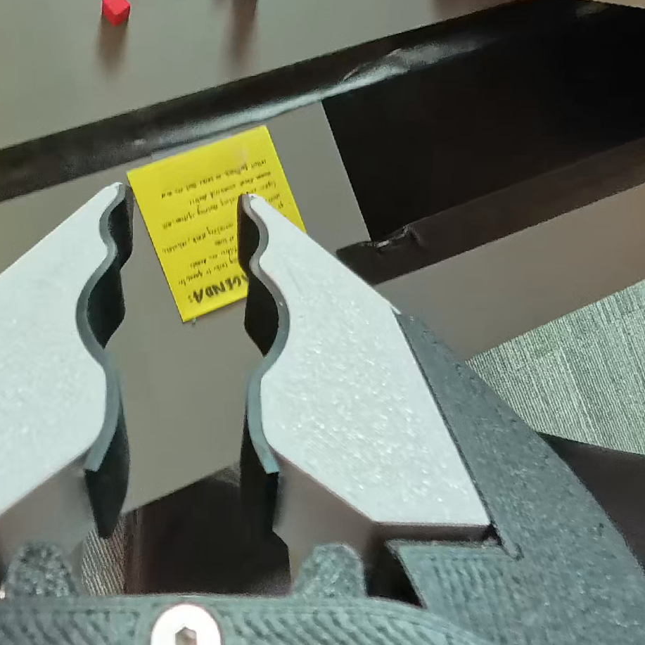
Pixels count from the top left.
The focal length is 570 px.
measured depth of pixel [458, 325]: 33.4 centimetres
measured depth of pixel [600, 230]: 37.0 centimetres
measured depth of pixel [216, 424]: 28.0 centimetres
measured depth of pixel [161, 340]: 26.7 centimetres
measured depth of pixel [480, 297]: 33.9 centimetres
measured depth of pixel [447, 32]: 32.7 centimetres
